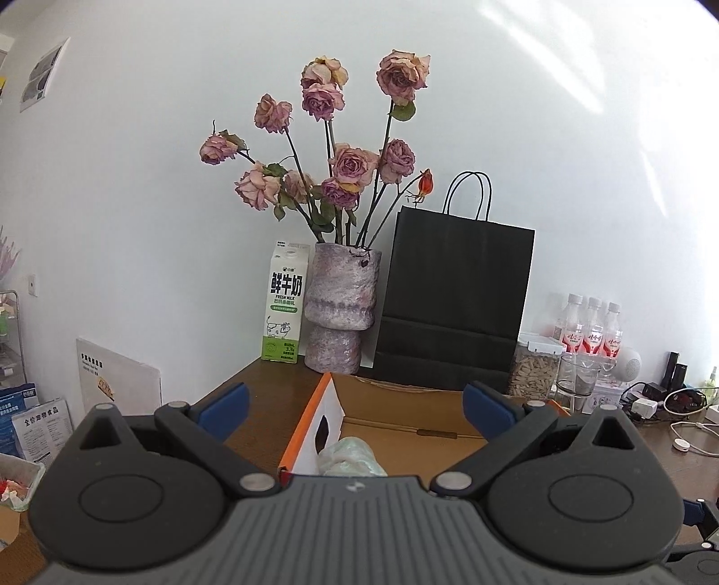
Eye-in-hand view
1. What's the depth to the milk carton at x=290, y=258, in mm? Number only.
637
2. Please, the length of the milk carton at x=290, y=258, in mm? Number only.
235
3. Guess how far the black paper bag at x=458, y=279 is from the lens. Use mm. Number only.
585
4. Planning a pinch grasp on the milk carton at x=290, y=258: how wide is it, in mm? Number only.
70
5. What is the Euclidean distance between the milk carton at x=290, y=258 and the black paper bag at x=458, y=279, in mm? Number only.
316
